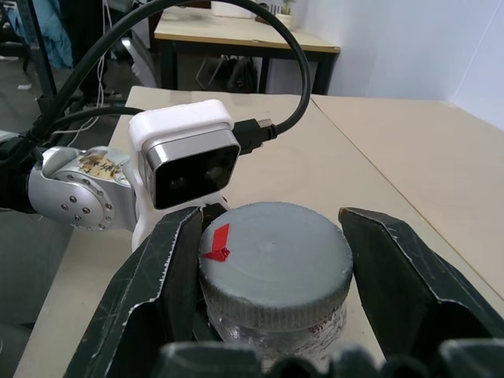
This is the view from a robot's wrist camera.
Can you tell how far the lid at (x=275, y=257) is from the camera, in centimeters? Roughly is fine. 9 centimeters
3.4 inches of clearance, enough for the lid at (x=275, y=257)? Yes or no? Yes
